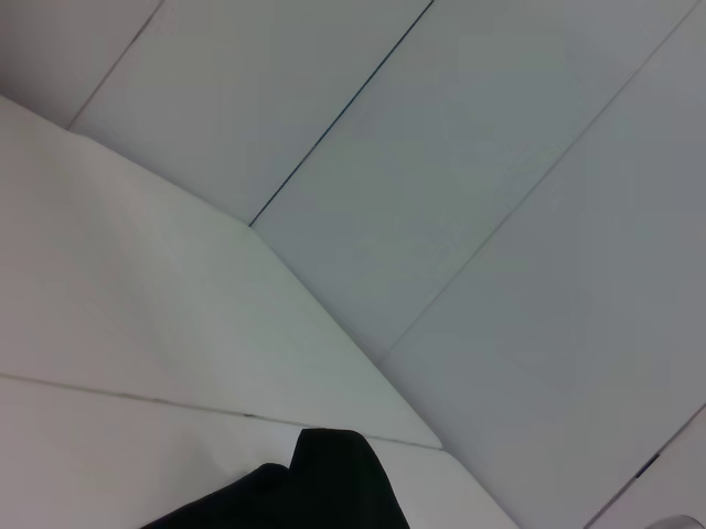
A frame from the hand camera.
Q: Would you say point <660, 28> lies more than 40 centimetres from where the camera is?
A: yep
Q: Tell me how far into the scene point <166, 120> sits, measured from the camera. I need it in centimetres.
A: about 102.3 centimetres
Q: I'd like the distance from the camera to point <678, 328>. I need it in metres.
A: about 0.855 metres
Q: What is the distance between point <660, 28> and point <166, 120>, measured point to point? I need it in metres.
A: about 0.723 metres
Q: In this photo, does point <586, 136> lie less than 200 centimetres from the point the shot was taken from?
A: yep
